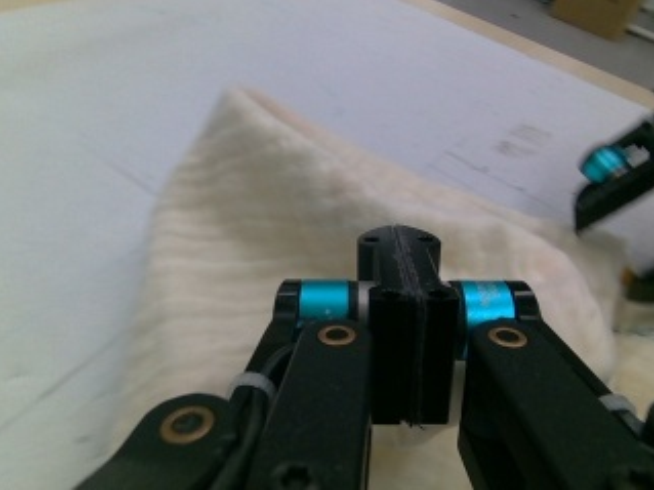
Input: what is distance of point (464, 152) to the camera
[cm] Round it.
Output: 25cm.
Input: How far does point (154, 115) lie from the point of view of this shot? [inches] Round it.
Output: 9in.
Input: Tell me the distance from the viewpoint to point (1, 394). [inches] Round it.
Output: 5in.
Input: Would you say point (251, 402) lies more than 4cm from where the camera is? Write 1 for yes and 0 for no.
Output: 1
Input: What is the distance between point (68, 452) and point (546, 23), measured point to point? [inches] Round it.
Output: 125in.
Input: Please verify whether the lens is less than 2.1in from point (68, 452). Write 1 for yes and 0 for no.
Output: 0
